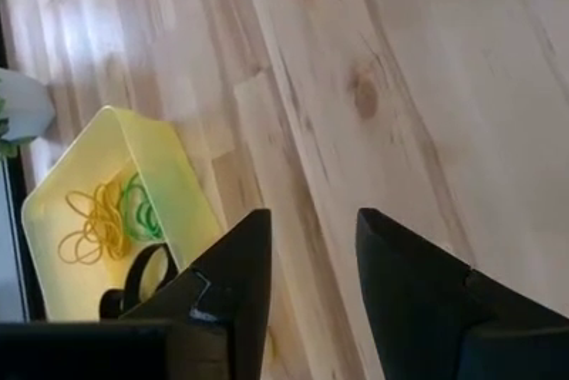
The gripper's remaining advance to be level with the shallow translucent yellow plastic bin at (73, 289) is 29.1 centimeters.
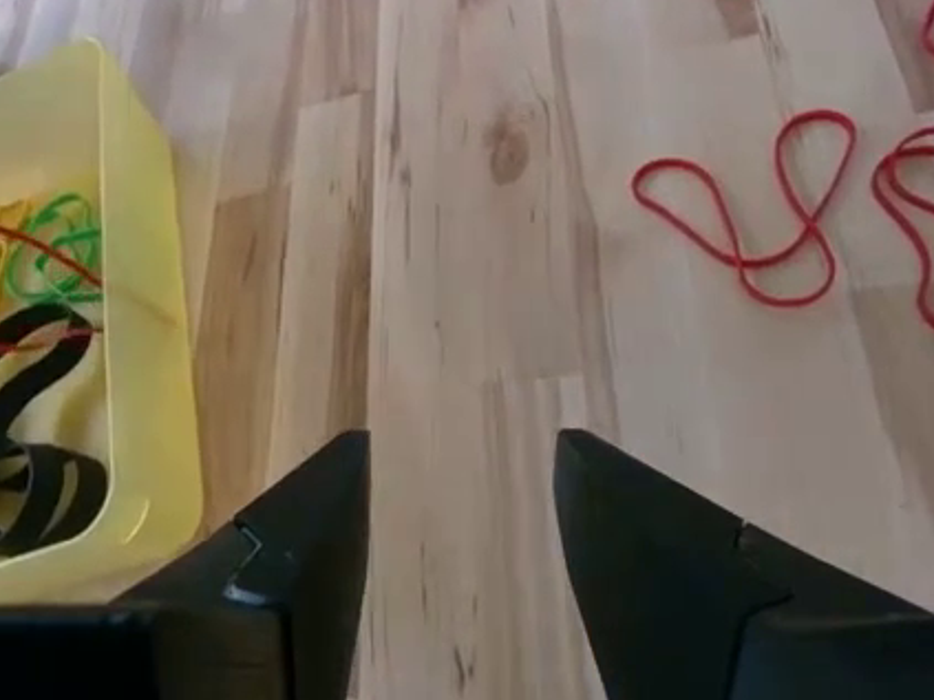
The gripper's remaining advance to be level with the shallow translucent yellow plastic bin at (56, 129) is 30.9 centimeters.
